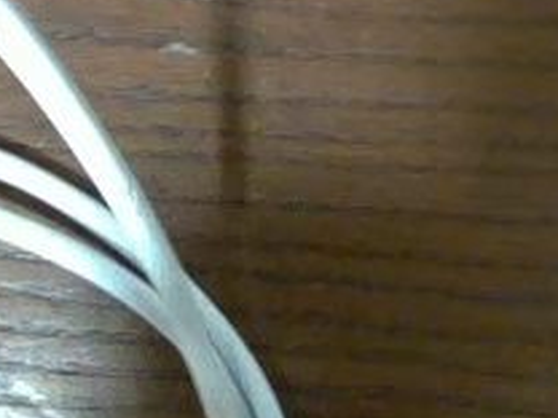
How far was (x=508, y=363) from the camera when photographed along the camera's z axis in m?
0.096

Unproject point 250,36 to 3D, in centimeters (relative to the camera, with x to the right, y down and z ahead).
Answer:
(-0.3, -1.8, 9.6)

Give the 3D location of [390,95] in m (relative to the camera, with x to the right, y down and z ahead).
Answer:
(0.012, -0.012, 0.096)

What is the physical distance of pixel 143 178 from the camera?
0.096m

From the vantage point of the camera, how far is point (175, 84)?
9.6 centimetres

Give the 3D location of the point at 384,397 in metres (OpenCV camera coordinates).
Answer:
(0.012, 0.021, 0.095)

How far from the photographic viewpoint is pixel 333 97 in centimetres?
9.6

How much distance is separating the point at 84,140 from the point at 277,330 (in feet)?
0.096

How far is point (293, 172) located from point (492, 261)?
0.078ft

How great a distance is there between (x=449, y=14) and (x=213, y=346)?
0.044 m

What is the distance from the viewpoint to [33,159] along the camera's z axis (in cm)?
9.6

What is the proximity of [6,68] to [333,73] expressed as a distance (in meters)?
0.035

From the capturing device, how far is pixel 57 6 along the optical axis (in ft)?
0.316

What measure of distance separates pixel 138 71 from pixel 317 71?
0.064ft

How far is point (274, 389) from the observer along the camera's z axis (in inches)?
3.75

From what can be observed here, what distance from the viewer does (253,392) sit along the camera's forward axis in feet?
0.312

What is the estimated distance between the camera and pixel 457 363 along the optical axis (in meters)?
0.096

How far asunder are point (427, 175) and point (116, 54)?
0.036 metres
